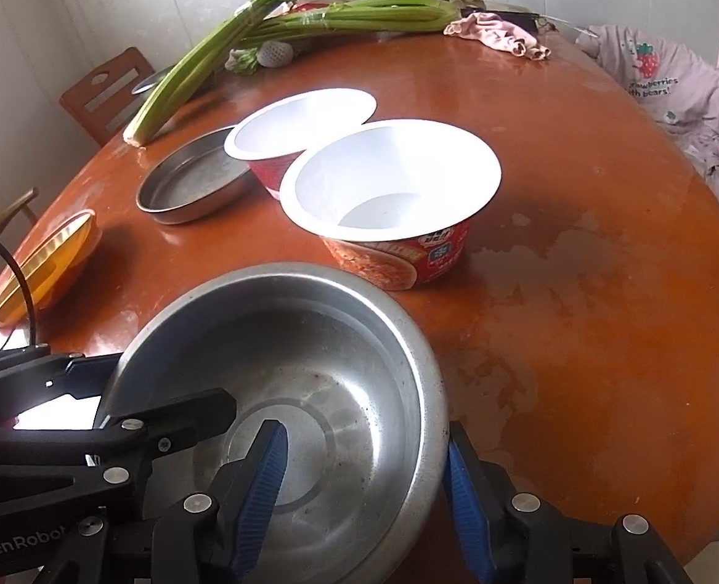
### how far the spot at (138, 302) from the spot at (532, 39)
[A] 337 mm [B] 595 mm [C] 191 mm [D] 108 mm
B

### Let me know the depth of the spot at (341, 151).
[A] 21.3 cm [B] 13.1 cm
A

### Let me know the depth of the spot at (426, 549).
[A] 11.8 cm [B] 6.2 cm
A

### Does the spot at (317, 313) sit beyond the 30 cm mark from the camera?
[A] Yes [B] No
B

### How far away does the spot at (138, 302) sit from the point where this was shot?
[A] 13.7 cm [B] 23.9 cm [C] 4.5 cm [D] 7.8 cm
B

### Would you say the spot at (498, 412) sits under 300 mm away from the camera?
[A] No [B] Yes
B

